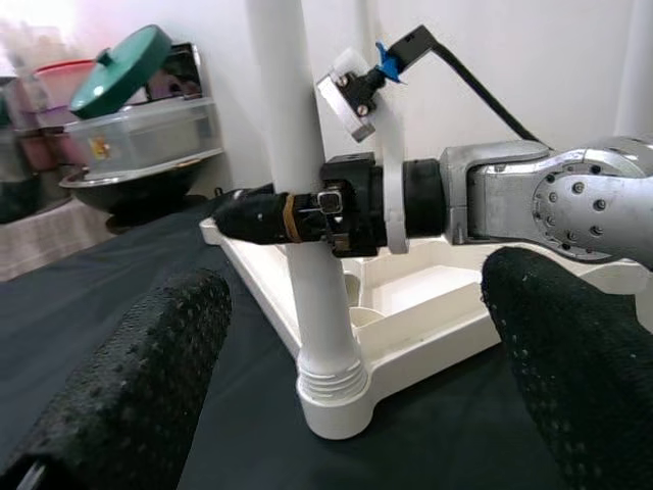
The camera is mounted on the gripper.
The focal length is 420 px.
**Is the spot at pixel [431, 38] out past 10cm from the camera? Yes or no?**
yes

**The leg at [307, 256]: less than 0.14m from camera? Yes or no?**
no

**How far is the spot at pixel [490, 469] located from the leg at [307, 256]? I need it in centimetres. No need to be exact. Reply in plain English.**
The leg at [307, 256] lies at a distance from the spot at pixel [490, 469] of about 17cm.

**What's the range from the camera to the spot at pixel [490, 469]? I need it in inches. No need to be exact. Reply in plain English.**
In this image, the depth of the spot at pixel [490, 469] is roughly 10in.

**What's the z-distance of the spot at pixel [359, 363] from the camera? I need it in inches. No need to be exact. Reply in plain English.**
Looking through the camera, the spot at pixel [359, 363] is about 11in away.

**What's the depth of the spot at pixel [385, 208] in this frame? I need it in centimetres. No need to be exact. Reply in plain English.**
From the lens, the spot at pixel [385, 208] is about 23cm away.

